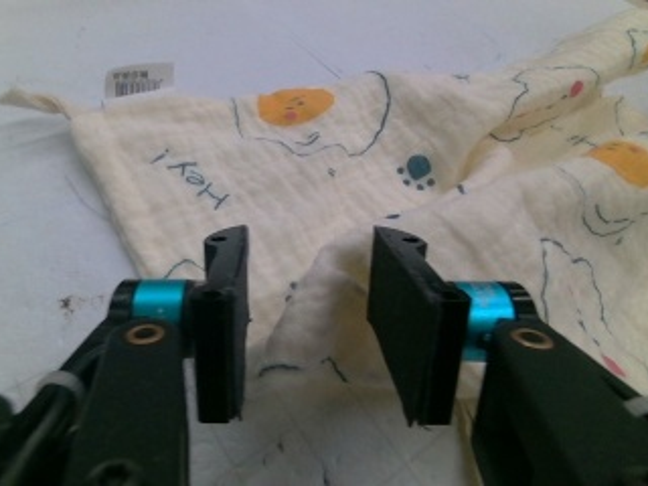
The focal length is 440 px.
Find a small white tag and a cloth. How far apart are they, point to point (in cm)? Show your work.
Small white tag: at (140, 77), depth ≈ 21.1 cm
Cloth: at (505, 163), depth ≈ 18.0 cm
Offset in the image plane ≈ 16.5 cm
Depth offset = 21.1 - 18.0 = 3.1 cm
Straight-line distance = √(offset in the image plane² + depth offset²) = √(16.5² + 3.1²) = 16.8 cm
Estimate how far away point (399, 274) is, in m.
0.087
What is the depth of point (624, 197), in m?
0.149
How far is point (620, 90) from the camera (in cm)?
27.8
